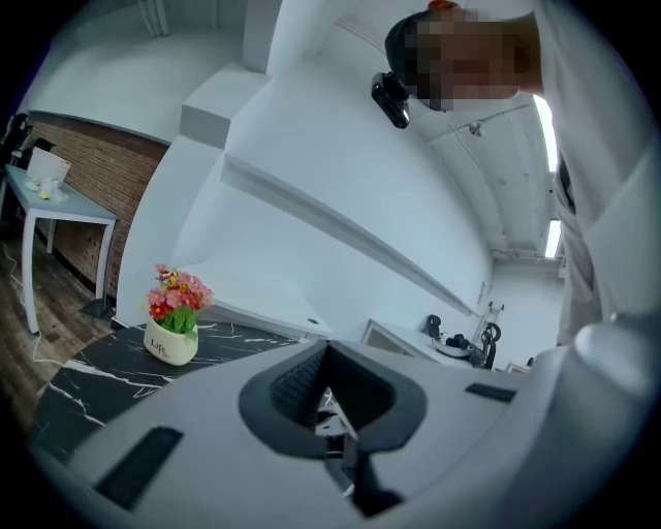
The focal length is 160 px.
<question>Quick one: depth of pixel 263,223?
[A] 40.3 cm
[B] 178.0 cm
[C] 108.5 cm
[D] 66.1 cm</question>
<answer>[C]</answer>
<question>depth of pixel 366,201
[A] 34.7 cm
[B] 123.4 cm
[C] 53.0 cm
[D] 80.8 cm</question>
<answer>[B]</answer>
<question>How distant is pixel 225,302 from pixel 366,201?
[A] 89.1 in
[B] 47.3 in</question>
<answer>[B]</answer>
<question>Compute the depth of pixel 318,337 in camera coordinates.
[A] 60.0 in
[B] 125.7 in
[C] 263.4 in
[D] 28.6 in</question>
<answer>[D]</answer>
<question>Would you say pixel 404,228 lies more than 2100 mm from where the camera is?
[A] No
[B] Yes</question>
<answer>[A]</answer>
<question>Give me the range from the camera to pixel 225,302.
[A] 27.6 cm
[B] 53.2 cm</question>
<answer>[B]</answer>
